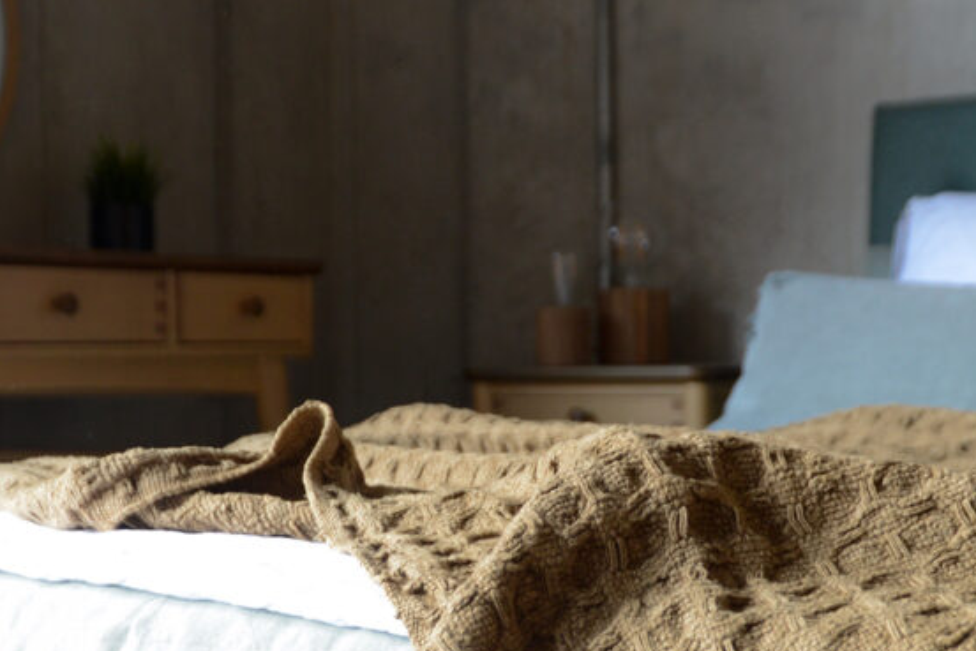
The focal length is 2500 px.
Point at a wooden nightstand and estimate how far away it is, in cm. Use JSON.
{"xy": [609, 392], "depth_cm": 430.9}
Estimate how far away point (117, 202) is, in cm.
435.0
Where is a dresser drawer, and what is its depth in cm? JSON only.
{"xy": [45, 304], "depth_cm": 398.1}
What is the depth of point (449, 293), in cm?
515.6
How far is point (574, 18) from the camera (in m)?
4.897
